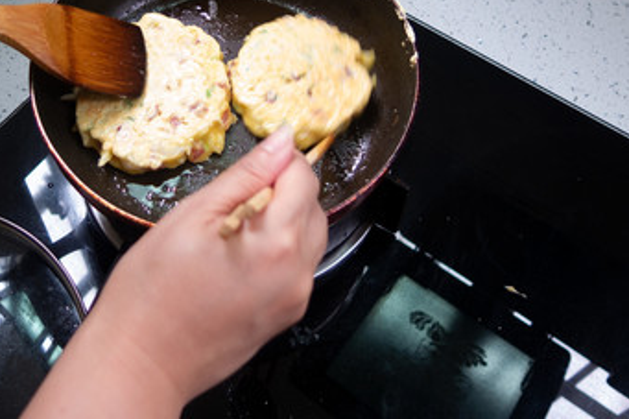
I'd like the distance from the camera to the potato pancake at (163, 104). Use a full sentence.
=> Seen from the camera, the potato pancake at (163, 104) lies at a depth of 664 mm.
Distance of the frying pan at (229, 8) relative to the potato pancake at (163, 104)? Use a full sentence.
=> In the real scene, the potato pancake at (163, 104) and the frying pan at (229, 8) are separated by 116 mm, point to point.
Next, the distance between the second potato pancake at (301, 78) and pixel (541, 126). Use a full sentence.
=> Measured point to point, the second potato pancake at (301, 78) and pixel (541, 126) are 177 mm apart.
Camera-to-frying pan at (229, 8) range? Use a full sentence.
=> The scene depth at the frying pan at (229, 8) is 743 mm.
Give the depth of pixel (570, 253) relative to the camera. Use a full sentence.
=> The scene depth at pixel (570, 253) is 646 mm.
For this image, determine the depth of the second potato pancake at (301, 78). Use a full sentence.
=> The second potato pancake at (301, 78) sits 670 mm from the camera.
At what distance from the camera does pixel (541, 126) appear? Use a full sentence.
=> The photo places pixel (541, 126) at a depth of 694 mm.
